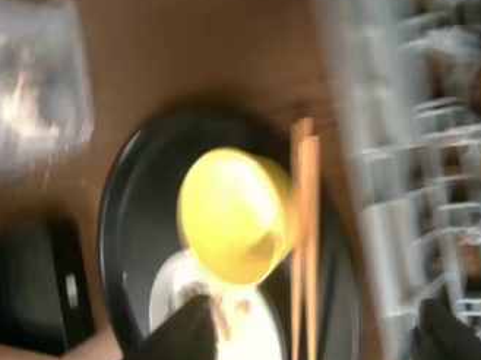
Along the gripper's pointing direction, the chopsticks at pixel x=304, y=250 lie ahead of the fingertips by 26 centimetres.
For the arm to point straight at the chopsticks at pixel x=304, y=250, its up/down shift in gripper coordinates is 18 centimetres down.
